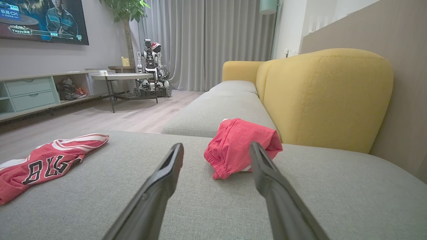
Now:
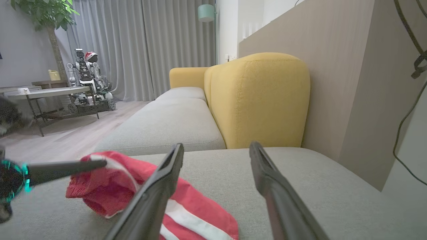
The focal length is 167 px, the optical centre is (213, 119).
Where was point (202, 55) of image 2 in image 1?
[258, 49]
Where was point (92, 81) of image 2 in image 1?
[155, 69]
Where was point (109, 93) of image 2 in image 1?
[167, 81]
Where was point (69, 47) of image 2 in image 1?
[138, 38]
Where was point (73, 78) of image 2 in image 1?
[140, 65]
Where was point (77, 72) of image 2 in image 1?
[144, 60]
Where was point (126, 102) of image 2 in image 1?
[180, 91]
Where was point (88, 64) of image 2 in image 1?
[153, 53]
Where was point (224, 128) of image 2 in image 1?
[282, 123]
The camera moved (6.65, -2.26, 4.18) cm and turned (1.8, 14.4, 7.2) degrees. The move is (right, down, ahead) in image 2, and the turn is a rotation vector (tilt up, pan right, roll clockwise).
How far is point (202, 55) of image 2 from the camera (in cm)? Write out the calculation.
Match in image 1: (258, 49)
Lens distortion: small
With the camera's turn undone = (258, 49) rotated by (-1.8, -14.4, -7.2) degrees = (206, 55)
Parallax in x = 206 - 202 = 4 px, too small to triangulate
Depth ≈ 341.1 cm
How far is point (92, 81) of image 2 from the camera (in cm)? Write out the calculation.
Match in image 1: (155, 69)
Lens distortion: small
With the camera's turn undone = (155, 69) rotated by (-1.8, -14.4, -7.2) degrees = (97, 80)
Parallax in x = 97 - 92 = 5 px, too small to triangulate
Depth ≈ 245.7 cm
